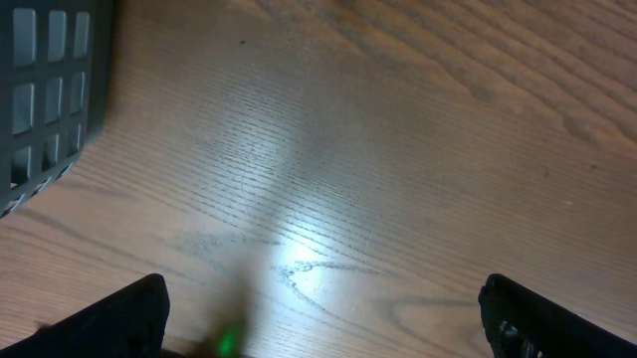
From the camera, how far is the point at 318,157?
275 mm

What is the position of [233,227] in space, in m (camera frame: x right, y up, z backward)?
(-0.082, -0.044, -0.303)

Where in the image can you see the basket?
(50, 81)

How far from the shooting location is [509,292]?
82 millimetres

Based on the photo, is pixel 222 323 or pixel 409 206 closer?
pixel 409 206

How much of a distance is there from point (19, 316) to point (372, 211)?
15.96 inches

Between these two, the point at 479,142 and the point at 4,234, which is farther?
the point at 4,234

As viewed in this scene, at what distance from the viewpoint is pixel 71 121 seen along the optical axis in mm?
211

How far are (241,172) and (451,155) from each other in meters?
0.180

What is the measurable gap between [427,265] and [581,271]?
0.151 meters

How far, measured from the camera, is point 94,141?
271 mm

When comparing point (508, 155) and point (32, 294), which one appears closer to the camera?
point (508, 155)

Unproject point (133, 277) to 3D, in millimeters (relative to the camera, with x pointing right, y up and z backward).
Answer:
(-193, -101, -330)

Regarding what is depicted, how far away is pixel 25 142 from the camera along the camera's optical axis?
17.4cm

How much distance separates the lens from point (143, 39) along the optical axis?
243mm

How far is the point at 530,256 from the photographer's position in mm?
307

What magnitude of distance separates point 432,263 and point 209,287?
8.90 inches

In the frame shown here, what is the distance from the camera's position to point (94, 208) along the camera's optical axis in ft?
0.984
